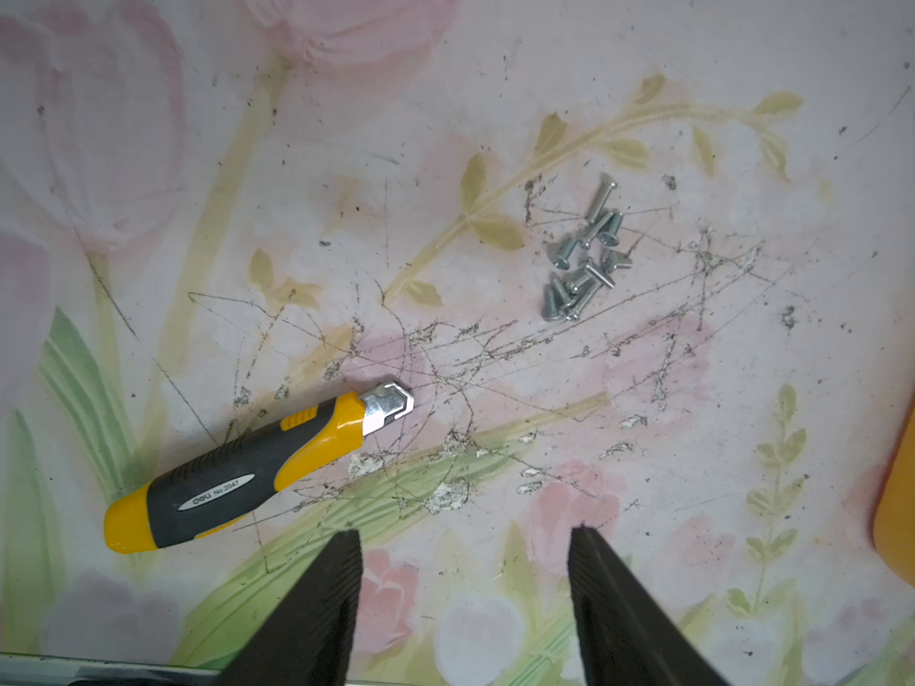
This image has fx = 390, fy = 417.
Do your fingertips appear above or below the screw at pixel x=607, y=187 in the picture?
In the picture, the fingertips are below the screw at pixel x=607, y=187.
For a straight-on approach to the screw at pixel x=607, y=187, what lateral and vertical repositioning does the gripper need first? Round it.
7 cm right and 6 cm up to line up with the screw at pixel x=607, y=187.
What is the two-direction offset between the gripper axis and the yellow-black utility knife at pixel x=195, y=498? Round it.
To center the yellow-black utility knife at pixel x=195, y=498 on the tool axis, the gripper moves 13 cm left and 6 cm down.
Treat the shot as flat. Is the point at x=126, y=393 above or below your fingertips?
In the shot, the point at x=126, y=393 is above the fingertips.
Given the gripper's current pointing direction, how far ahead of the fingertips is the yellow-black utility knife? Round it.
I'd say 7 cm.
